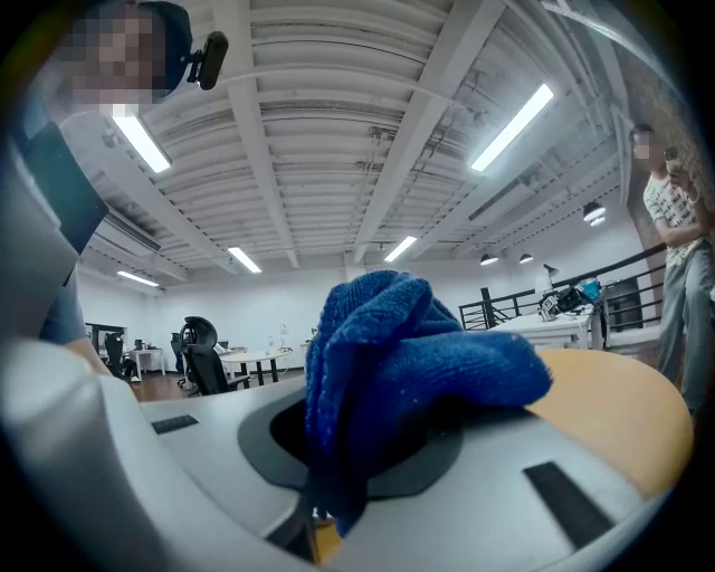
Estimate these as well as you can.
What is the distance between the camera and the point at (441, 254)?
A) 9.1 feet
B) 14.4 feet
-> B
Taking 6.5 feet as the threshold, is the point at (378, 232) beyond it from the camera?
A) No
B) Yes
-> B
How far is the point at (302, 313) to the bunched blue cloth near (401, 359)?
A) 12.6 feet
B) 19.5 feet
C) 30.1 feet
D) 8.2 feet
-> A
Estimate how far from the lens the bunched blue cloth near (401, 359) is.
A) 0.5 feet
B) 0.2 feet
-> B
Please estimate how far the point at (246, 318) lies from the point at (441, 254).
A) 17.2 feet
B) 8.8 feet
-> A
I need to know if the point at (257, 255) is closer than 22 feet to the camera.
A) No
B) Yes
-> B
